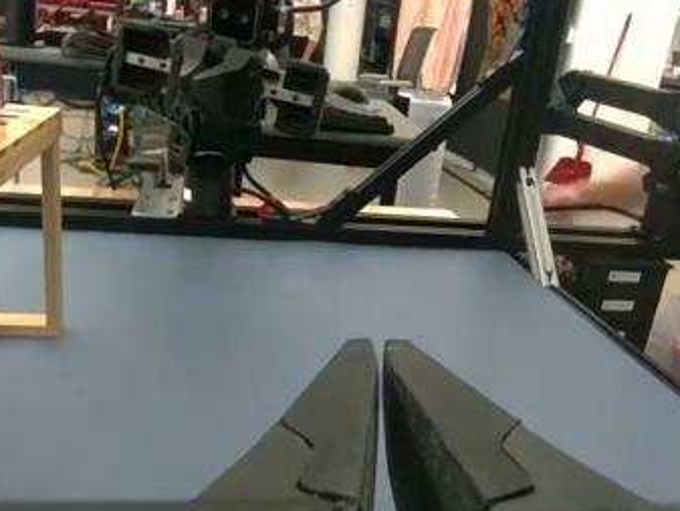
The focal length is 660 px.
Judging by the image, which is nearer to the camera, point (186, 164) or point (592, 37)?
point (186, 164)

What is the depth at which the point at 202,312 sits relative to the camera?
55.0 cm

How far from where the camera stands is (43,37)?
1145 millimetres

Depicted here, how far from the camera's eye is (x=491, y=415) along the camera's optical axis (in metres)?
0.077

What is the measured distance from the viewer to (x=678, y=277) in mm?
890

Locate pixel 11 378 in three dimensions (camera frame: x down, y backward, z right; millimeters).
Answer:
(81, -423, -217)

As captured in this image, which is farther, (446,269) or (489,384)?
(446,269)

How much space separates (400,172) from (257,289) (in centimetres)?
24.1

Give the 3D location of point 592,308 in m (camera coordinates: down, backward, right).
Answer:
(0.068, -0.852, 0.325)

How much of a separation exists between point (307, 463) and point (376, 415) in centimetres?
1.6

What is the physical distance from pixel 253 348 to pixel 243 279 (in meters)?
0.137

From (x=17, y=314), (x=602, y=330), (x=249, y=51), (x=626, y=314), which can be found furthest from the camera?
(x=626, y=314)

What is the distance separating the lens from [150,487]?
0.343 m

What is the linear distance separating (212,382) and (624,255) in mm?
604

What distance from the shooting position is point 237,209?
769 millimetres

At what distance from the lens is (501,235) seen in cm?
80.5

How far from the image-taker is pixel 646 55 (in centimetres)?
410.1

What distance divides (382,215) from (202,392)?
1.410 feet

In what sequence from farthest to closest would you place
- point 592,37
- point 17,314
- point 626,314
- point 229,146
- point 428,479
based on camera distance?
1. point 592,37
2. point 626,314
3. point 229,146
4. point 17,314
5. point 428,479

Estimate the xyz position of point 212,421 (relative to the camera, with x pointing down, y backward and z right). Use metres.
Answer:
(0.104, -0.408, -0.080)

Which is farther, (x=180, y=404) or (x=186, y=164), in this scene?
(x=186, y=164)

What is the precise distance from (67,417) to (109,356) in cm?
7.8

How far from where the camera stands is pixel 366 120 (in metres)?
1.165
